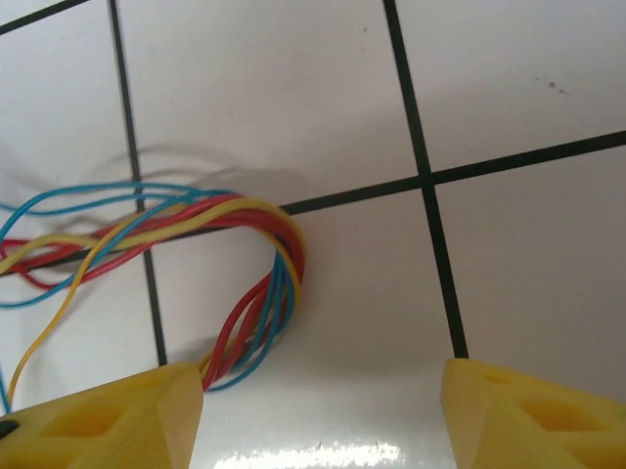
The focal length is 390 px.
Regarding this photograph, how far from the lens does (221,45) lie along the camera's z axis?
136mm

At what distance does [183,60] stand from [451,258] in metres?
0.116

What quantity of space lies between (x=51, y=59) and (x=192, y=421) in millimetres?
152

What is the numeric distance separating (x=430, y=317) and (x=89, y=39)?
163 mm

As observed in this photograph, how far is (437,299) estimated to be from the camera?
0.378 ft

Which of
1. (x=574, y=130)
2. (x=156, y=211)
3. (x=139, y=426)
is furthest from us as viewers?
(x=156, y=211)

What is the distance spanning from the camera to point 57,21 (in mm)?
153

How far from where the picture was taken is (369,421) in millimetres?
119

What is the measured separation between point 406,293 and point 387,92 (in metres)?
0.063

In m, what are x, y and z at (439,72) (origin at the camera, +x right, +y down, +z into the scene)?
(0.039, -0.051, 0.117)

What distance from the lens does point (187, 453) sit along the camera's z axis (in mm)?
86

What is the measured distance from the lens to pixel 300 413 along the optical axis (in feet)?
0.406

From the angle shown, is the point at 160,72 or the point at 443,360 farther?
the point at 160,72

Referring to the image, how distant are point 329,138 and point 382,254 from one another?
4.1cm

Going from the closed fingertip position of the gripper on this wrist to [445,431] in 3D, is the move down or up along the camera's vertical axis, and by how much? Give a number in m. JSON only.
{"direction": "down", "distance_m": 0.023}

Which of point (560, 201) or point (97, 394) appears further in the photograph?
point (560, 201)

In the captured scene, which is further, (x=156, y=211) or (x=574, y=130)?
(x=156, y=211)

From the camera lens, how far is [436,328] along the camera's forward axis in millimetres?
115

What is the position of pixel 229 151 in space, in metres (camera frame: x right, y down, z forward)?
(-0.029, -0.030, 0.133)

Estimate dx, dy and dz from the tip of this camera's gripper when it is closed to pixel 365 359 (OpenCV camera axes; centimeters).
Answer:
(1.4, 0.3, 2.7)

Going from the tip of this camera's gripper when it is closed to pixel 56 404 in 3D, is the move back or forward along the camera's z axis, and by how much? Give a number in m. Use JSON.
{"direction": "back", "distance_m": 0.023}

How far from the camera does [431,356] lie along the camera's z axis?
115 millimetres

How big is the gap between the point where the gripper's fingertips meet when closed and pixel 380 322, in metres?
0.033

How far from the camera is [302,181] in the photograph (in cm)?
12.7

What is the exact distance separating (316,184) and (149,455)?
86 mm

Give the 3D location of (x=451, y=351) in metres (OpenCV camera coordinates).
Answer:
(0.041, 0.033, 0.114)

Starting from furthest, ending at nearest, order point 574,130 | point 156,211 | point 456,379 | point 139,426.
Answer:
point 156,211
point 574,130
point 456,379
point 139,426
